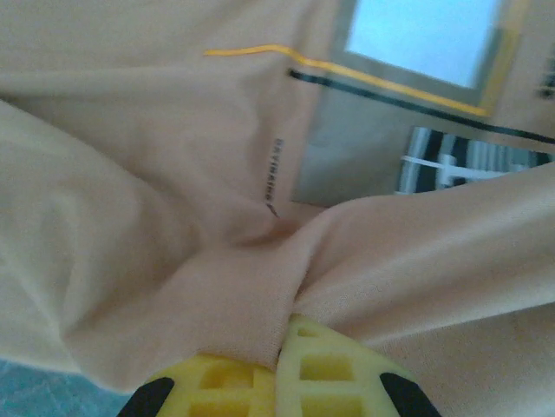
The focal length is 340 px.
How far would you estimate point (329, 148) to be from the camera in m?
0.146

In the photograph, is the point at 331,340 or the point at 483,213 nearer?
the point at 331,340

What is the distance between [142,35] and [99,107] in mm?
31

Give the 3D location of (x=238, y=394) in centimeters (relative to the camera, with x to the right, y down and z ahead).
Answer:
(-0.6, 3.3, 6.0)

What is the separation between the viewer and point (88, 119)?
5.01 inches

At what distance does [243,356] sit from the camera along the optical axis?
0.072m

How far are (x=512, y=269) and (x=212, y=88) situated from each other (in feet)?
0.403

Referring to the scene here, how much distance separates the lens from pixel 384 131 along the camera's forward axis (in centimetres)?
15.0

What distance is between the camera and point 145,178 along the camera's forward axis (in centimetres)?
13.2

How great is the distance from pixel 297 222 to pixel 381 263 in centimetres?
5.4

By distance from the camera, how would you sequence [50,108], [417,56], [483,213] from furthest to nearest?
[417,56] > [50,108] > [483,213]

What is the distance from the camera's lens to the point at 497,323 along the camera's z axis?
12.9cm

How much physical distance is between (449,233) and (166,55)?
0.115m

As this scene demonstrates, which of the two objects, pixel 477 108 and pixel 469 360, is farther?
pixel 477 108

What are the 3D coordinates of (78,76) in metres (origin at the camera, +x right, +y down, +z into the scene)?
(-0.070, -0.048, 0.121)

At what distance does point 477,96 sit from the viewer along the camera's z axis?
0.155 metres

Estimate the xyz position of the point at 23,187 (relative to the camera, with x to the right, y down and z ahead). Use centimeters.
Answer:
(-8.8, -0.8, 12.0)

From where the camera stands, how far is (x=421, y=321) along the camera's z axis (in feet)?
0.360

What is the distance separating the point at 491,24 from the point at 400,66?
0.046 meters

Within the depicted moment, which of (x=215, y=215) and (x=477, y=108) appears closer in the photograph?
(x=215, y=215)

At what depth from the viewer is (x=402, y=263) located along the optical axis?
0.100m

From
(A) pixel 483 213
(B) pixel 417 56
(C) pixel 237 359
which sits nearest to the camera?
(C) pixel 237 359

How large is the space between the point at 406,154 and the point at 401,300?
0.075 metres
